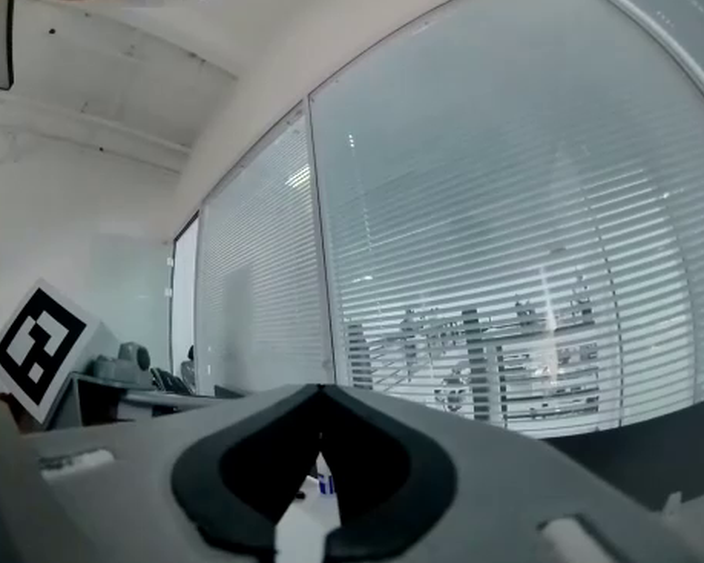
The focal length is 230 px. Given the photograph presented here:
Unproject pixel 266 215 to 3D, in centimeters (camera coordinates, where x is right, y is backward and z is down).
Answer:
(-38.8, -98.1, -30.0)

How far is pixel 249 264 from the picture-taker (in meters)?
1.03

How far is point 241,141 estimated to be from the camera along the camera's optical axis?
1221 mm

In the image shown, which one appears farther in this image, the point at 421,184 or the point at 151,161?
the point at 151,161

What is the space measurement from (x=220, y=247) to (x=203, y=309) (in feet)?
1.40

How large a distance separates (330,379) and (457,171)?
2.246ft

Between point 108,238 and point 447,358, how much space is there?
274.3cm

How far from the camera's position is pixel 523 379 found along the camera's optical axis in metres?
0.42

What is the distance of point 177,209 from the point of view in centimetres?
194.7

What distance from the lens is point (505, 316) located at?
1.491ft

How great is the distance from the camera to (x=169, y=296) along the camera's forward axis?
189.0 centimetres

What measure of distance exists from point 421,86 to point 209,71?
2.09 m

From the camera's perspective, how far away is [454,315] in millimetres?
519

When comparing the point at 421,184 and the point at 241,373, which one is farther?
the point at 241,373

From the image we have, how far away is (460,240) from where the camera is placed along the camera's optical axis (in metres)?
0.52

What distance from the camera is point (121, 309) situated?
4.974ft

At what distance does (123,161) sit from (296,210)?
8.491ft

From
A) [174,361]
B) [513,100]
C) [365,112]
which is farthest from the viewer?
[174,361]

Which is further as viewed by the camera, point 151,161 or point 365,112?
point 151,161

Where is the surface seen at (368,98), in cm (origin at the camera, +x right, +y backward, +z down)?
(7.6, -69.4, -64.9)

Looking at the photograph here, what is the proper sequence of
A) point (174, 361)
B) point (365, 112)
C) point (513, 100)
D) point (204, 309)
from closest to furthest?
point (513, 100)
point (365, 112)
point (204, 309)
point (174, 361)

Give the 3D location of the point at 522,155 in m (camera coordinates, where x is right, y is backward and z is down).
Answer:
(0.400, -0.436, -0.279)

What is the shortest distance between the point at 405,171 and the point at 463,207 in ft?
0.66
